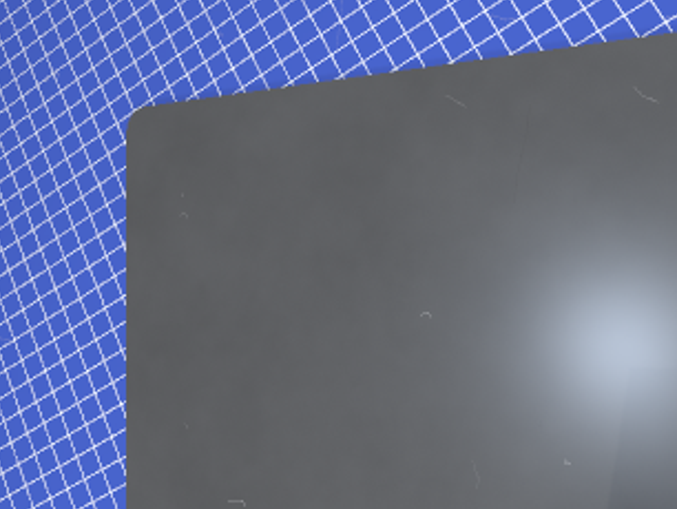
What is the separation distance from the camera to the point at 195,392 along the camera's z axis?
406 mm

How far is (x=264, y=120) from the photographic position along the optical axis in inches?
15.50

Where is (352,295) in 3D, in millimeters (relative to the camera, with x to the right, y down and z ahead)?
(9, 22, 368)

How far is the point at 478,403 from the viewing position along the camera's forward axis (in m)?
0.339

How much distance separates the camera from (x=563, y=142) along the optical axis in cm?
32.5

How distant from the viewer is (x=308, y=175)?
381 millimetres

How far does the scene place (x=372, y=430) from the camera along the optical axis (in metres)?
0.362

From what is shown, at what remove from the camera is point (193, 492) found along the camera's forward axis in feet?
1.327

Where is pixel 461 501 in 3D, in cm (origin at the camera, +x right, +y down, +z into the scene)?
(6.3, 12.5, 34.2)

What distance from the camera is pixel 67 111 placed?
455 mm

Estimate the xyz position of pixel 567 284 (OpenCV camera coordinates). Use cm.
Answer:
(11.4, 1.5, 32.3)

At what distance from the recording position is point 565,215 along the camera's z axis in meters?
0.324
